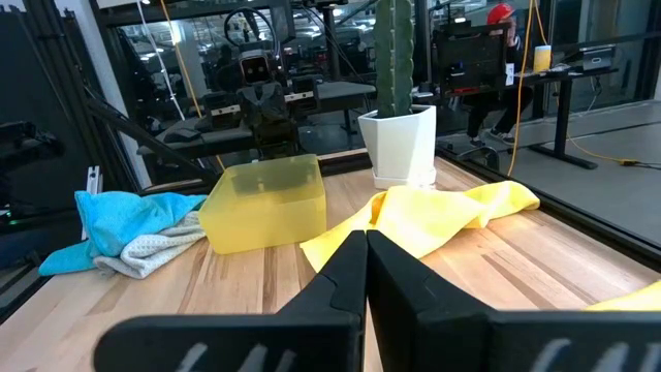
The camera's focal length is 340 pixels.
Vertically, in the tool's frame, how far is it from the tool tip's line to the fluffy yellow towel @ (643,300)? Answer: 15.0 centimeters down
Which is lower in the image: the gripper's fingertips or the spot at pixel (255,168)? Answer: the gripper's fingertips
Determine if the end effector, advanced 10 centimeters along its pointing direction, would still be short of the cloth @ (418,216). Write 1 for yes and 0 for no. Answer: 1
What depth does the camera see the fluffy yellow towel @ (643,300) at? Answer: 30.7 centimeters
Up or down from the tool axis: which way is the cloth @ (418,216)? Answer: down
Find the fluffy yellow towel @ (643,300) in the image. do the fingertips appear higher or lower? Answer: higher
